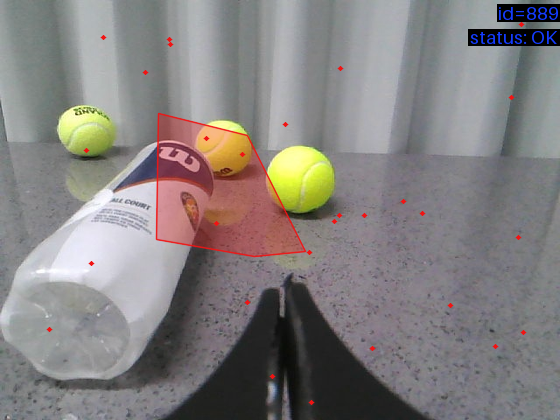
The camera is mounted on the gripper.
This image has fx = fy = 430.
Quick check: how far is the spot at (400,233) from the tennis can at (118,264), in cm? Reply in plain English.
Straight-line distance, the spot at (400,233) to the tennis can at (118,264): 26.7 centimetres.
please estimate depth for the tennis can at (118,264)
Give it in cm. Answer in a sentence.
Along the camera's viewing axis, the tennis can at (118,264) is 20.5 centimetres out.
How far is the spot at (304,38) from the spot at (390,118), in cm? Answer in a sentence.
Taking depth into account, the spot at (304,38) and the spot at (390,118) are 17.2 centimetres apart.
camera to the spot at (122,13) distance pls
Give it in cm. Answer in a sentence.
From the viewpoint of this photo, the spot at (122,13) is 58.0 centimetres away.
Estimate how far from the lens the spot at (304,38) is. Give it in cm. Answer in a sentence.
In camera coordinates, the spot at (304,38) has a depth of 59.9 centimetres.
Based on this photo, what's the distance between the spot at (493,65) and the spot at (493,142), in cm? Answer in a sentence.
Going straight from the spot at (493,65) to the spot at (493,142) covers 11.7 centimetres.
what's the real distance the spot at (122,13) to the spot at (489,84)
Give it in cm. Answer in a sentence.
The 3D distance between the spot at (122,13) and the spot at (489,84) comes to 52.3 centimetres.
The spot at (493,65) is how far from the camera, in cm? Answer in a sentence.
The photo places the spot at (493,65) at a depth of 62.1 centimetres.
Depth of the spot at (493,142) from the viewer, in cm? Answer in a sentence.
Measured from the camera, the spot at (493,142) is 66.7 centimetres away.
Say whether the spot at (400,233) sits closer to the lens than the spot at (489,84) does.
yep
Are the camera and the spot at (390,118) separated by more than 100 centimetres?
nope
